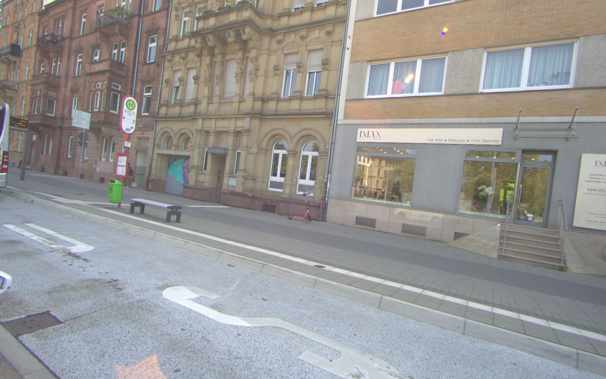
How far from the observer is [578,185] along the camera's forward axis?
9.71m

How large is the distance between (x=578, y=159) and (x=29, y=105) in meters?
40.2

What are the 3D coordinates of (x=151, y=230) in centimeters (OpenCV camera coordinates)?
(-339, 69, 690)

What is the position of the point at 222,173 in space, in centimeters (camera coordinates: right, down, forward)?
(-488, -139, 1862)

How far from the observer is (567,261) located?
8668 millimetres

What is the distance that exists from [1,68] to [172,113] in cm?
3393

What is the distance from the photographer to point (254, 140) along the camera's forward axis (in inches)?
642

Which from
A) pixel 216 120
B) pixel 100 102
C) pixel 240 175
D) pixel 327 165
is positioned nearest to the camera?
pixel 327 165

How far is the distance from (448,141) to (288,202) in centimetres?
747

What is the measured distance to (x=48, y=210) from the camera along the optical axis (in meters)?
8.88

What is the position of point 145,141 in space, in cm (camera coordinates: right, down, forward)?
(-1135, -390, 2223)

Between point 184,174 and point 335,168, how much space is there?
11371 millimetres

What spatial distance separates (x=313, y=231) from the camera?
10.5m

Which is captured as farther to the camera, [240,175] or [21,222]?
[240,175]

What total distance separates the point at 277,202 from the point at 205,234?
8.28 metres

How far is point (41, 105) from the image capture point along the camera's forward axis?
2783 cm

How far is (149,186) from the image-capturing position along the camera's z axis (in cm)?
2104

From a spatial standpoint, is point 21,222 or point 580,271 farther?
point 580,271

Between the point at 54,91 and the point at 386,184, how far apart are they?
30.8 meters

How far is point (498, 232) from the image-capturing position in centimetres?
1021

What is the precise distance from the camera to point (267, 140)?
1623 centimetres

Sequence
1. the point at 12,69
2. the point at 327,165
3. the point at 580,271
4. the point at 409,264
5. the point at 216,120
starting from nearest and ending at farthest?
the point at 409,264
the point at 580,271
the point at 327,165
the point at 216,120
the point at 12,69

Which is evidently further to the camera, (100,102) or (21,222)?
(100,102)
